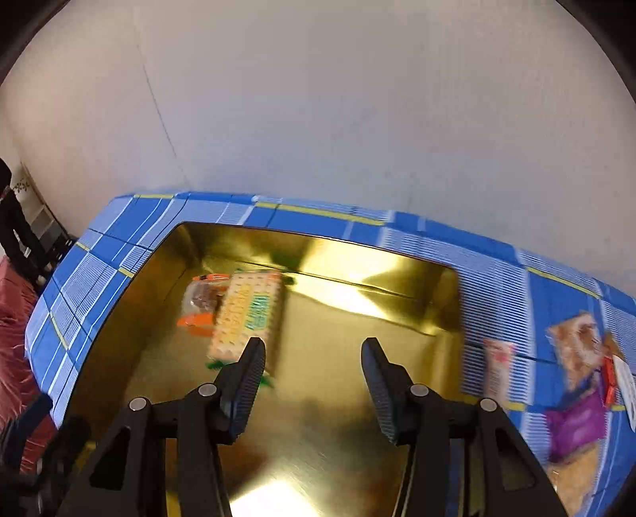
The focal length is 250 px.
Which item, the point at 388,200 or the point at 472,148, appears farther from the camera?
the point at 388,200

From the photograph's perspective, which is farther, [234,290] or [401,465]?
[234,290]

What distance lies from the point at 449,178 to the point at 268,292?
23.8 centimetres

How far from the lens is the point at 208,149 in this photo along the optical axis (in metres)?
0.32

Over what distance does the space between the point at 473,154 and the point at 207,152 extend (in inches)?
14.47

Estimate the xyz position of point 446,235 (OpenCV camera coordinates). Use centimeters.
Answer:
(14.7, -4.7, 23.8)

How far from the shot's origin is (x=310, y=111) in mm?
233

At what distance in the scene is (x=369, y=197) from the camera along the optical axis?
303 millimetres

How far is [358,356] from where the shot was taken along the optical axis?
17.9cm

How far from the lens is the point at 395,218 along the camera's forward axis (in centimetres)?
25.3

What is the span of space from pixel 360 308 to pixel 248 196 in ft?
0.71

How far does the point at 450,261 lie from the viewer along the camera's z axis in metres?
0.22

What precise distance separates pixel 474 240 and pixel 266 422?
27.3 centimetres

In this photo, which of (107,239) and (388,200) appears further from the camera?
(107,239)

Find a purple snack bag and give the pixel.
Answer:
(578, 427)

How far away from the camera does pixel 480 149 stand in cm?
19.1

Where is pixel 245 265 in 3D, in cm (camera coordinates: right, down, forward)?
(-7.1, -1.3, 24.6)

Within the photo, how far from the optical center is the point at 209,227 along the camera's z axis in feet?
0.73

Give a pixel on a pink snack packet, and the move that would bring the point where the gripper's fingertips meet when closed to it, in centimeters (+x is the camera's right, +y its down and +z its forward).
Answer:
(498, 374), offset (14.1, 3.8, 0.7)
